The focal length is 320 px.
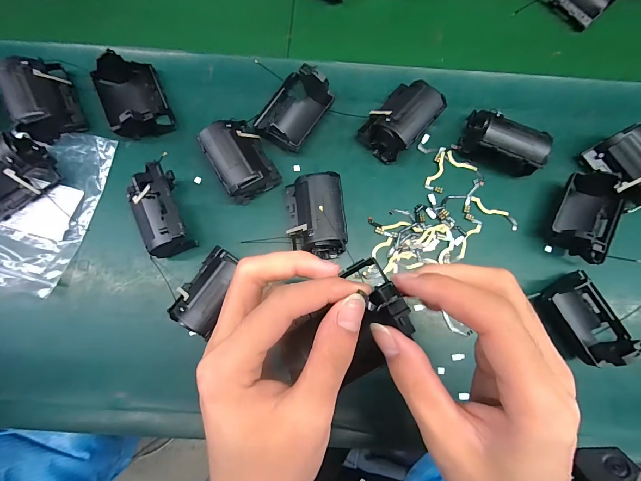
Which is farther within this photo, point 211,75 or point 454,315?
point 211,75

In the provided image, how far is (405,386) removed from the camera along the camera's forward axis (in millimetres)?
157

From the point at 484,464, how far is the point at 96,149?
0.383 meters

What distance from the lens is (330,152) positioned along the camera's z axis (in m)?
0.321

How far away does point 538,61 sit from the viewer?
1.156ft

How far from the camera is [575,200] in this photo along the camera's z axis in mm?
307

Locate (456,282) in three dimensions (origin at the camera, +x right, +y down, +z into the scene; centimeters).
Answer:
(6.2, 1.9, 14.5)

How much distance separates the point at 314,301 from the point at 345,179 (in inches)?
7.31

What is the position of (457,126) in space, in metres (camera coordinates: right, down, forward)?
(0.139, -0.115, 0.324)

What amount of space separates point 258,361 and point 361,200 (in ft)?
0.657

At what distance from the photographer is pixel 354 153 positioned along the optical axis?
0.320 metres

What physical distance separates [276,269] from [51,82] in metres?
0.302

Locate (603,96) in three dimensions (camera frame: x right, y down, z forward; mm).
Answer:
(282, -144, 321)

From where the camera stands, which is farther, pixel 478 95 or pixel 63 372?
pixel 478 95

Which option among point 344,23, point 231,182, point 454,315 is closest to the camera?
point 454,315

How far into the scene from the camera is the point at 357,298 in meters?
0.159

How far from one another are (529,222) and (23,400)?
0.477 meters

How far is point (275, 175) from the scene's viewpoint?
29.8 centimetres

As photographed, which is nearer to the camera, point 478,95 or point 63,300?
point 63,300

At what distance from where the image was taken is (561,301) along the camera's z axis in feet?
0.953

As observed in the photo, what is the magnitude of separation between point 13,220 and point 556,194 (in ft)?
1.687

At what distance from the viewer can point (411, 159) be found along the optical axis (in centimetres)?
32.1

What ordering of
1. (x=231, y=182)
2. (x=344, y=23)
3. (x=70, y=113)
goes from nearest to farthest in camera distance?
(x=231, y=182), (x=70, y=113), (x=344, y=23)
